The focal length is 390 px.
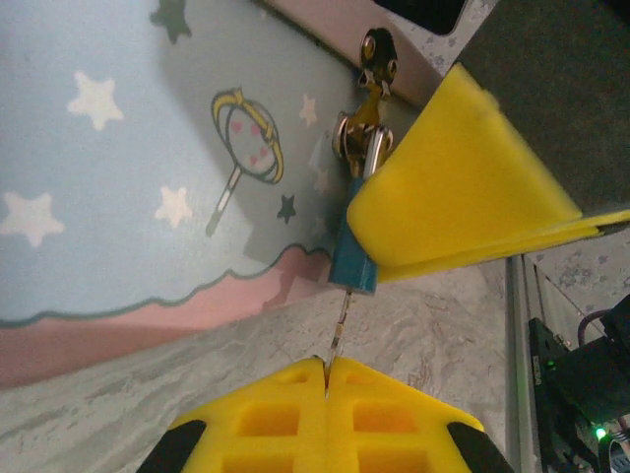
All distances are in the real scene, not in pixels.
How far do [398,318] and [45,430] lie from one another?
220 mm

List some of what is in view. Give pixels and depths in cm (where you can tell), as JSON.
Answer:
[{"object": "padlock", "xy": [352, 268], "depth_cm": 8.0}, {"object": "small ring", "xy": [368, 118]}, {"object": "tin", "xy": [128, 148]}, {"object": "key", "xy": [340, 320]}]

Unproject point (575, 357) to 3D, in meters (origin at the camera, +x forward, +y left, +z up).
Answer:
(0.333, -0.229, -0.105)

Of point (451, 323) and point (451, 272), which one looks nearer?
point (451, 323)

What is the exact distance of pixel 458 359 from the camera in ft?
0.988

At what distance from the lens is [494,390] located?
0.306 m

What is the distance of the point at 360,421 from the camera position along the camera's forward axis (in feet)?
0.236

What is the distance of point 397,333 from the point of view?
0.271 metres

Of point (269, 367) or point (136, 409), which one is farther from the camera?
point (269, 367)

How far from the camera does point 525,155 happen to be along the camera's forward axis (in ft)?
0.193

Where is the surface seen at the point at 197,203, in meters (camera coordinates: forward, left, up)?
(0.065, 0.019, 0.006)

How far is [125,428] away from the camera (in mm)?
133

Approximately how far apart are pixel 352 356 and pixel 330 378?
0.511 feet

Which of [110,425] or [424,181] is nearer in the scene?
[424,181]

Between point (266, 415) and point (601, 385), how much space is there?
353 mm

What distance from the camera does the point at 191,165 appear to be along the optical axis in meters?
0.063

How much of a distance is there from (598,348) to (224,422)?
36.2 cm

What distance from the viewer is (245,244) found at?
74mm
